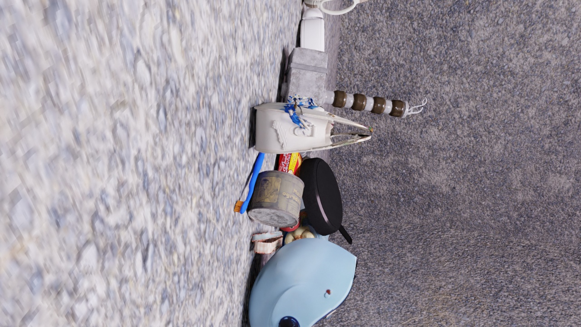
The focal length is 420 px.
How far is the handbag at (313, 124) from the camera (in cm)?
71.9
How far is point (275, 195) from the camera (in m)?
0.706
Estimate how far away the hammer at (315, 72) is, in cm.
90.9
